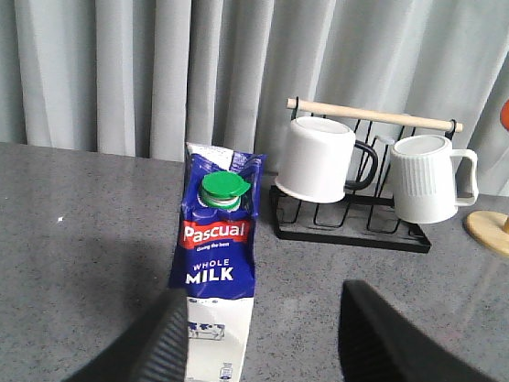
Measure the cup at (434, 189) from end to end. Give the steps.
True size ≈ 11.6 cm
Endpoints: (431, 135), (436, 222)
Size in pixels = √((436 - 431)² + (222 - 135)²) = 87 px
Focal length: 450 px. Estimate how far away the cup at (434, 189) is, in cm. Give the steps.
Distance = focal length × true size / size in pixels = 450 × 11.6 / 87 = 60.0 cm
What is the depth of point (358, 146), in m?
0.57
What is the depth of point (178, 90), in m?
0.70
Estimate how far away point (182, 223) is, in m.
0.31
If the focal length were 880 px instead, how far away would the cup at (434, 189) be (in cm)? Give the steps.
Distance = focal length × true size / size in pixels = 880 × 11.6 / 87 = 117.3 cm
